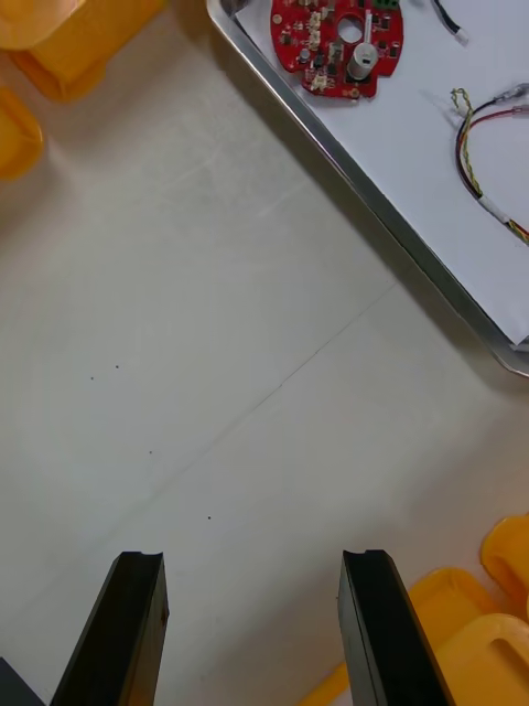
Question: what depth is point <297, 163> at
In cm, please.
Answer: 29.9 cm

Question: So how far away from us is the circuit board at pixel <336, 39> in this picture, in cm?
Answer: 28.3 cm

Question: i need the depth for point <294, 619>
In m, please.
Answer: 0.300 m

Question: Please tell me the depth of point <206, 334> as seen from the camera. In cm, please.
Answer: 30.1 cm

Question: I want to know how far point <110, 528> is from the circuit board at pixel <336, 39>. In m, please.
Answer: 0.367 m

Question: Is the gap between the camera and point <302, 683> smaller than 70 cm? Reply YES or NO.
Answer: YES

